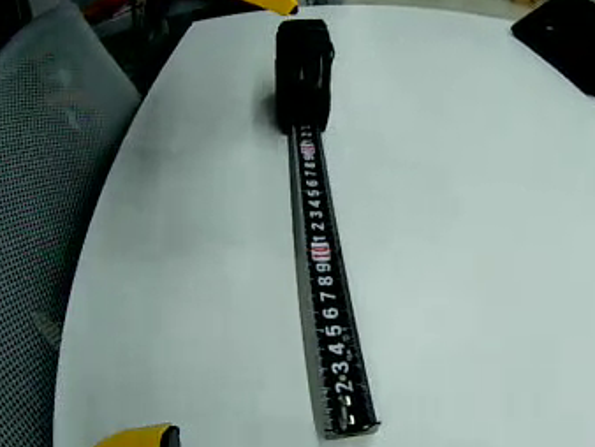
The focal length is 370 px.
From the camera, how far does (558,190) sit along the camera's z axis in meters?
0.237

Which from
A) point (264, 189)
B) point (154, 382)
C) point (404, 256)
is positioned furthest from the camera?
point (264, 189)

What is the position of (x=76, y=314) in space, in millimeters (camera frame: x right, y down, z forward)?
(-152, 55, 214)

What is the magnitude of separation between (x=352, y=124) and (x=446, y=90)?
11.7 centimetres

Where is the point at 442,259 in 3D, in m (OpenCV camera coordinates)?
(0.087, 0.022, 0.212)

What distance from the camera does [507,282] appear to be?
195 mm

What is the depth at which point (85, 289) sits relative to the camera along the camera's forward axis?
226mm

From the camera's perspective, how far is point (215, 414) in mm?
168

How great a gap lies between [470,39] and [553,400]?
48.3cm

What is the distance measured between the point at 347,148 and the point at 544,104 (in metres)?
0.235

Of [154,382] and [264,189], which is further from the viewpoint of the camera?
[264,189]

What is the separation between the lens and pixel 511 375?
0.158 meters

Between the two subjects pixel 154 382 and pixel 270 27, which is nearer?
pixel 154 382

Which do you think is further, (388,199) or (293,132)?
(293,132)

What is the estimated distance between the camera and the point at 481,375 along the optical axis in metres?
0.162

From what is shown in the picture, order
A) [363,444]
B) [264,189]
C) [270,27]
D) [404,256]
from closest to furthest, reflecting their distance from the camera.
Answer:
[363,444], [404,256], [264,189], [270,27]

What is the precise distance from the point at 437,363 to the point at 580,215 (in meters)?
0.166

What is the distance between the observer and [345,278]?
7.95 inches

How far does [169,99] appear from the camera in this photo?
372mm

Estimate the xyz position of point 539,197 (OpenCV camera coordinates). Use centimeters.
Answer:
(17.8, -2.2, 23.5)

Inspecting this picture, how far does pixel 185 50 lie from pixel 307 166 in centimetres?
33.8

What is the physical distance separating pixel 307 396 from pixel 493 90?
35.0cm

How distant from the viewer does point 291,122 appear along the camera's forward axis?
30.6 cm
